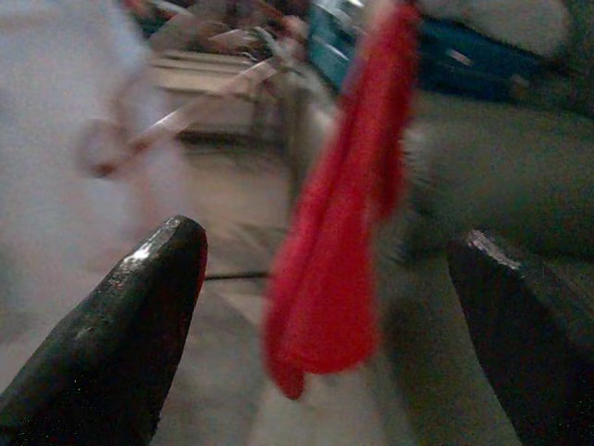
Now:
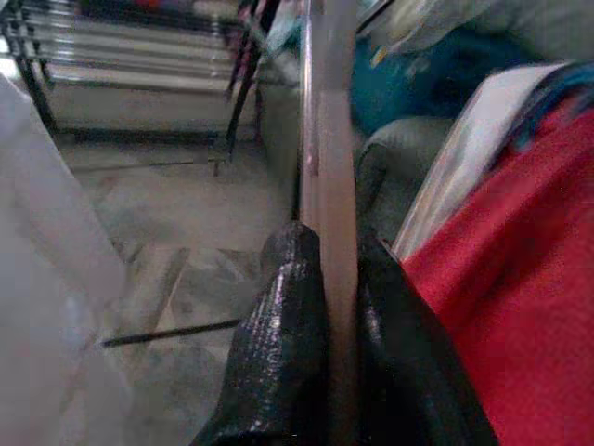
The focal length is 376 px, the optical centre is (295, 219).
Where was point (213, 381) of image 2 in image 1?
[225, 320]
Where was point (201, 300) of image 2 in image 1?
[220, 259]
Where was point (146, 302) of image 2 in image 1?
hidden
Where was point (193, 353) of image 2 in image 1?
[211, 299]
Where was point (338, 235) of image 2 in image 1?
moved
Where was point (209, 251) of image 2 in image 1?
[229, 224]
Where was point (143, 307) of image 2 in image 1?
hidden
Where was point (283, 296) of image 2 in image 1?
on the gripper
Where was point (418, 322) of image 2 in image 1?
on the gripper
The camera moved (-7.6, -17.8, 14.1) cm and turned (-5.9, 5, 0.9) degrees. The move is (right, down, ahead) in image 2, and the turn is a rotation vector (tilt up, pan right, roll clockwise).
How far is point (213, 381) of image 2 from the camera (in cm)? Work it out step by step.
Match in image 1: (225, 320)
Lens distortion: small
With the camera's turn undone = (225, 320) rotated by (5.9, -5, -0.9) degrees = (194, 282)
Parallax in y = 282 - 381 = -99 px
Pixels from centre = 282 - 219 = 63 px
Depth = (focal length * move down - pixels from centre * move ahead) / parallax = (376 * (-17.8) - 63 * 14.1) / (-99) = (-6692.8 - 888.3) / (-99) = -7581.1 / (-99) = 76.6 cm
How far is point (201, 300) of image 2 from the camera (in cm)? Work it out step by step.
Match in image 1: (220, 259)
Lens distortion: small
With the camera's turn undone = (220, 259) rotated by (5.9, -5, -0.9) degrees = (186, 222)
Parallax in y = 222 - 300 = -78 px
Pixels from centre = 222 - 219 = 3 px
Depth = (focal length * move down - pixels from centre * move ahead) / parallax = (376 * (-17.8) - 3 * 14.1) / (-78) = (-6692.8 - 42.3) / (-78) = -6735.1 / (-78) = 86.3 cm
